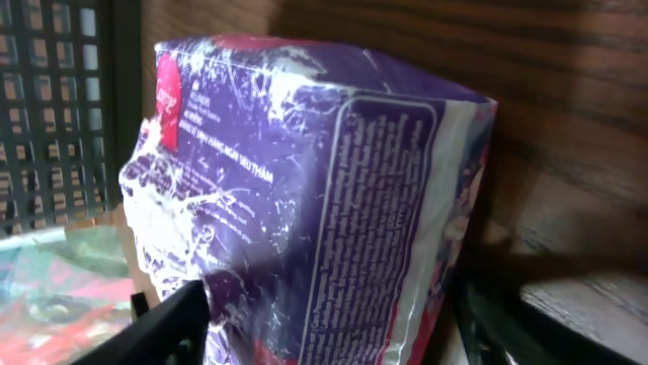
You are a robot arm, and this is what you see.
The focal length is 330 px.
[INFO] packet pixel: <324, 203>
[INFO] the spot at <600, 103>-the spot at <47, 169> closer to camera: the spot at <600, 103>
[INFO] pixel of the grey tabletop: grey tabletop not found
